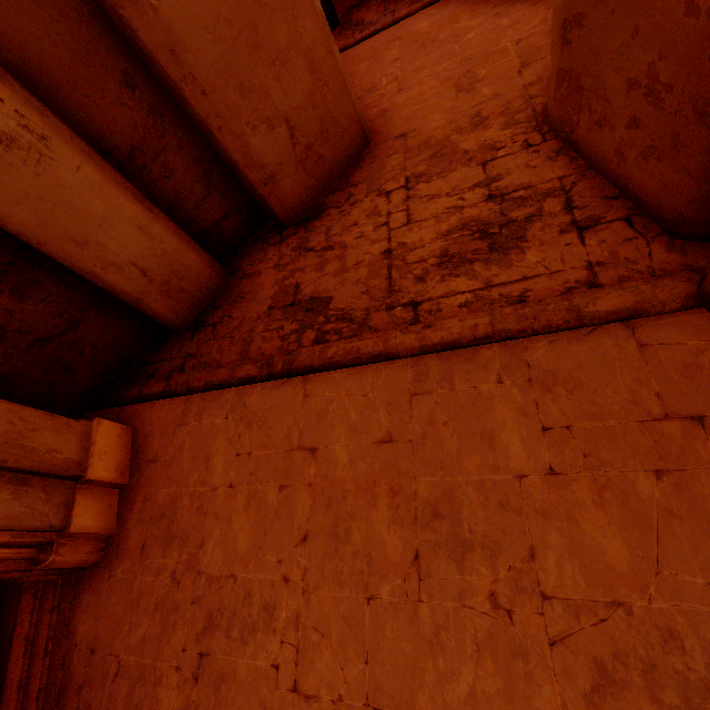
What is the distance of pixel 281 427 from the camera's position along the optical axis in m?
3.68

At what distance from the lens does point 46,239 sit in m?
3.66

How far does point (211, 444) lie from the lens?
3.96 m

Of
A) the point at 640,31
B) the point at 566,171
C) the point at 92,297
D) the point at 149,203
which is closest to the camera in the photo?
the point at 640,31

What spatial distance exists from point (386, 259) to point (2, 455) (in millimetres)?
4241

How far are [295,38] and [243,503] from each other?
501 cm

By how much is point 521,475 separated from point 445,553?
31.5 inches

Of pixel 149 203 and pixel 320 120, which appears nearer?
pixel 149 203

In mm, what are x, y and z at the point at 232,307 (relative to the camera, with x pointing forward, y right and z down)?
(4887, -1687, -649)

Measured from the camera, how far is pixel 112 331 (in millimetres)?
4863

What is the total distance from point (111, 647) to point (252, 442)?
7.39 ft

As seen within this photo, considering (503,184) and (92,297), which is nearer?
(503,184)

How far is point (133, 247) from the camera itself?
4.19 m

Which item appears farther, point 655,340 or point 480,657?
point 655,340

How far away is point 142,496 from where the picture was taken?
13.2ft

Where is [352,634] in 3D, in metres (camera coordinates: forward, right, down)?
(2.62, -0.02, 2.06)

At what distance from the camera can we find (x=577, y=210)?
11.1 feet

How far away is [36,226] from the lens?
3566 mm

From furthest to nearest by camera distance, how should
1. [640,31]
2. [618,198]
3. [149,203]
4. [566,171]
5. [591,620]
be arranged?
[149,203] > [566,171] > [618,198] > [640,31] > [591,620]

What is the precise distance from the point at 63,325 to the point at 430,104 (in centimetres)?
577

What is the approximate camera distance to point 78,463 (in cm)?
385

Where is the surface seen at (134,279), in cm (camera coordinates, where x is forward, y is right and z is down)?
(438, -272, -94)

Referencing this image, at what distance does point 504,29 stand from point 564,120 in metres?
2.79
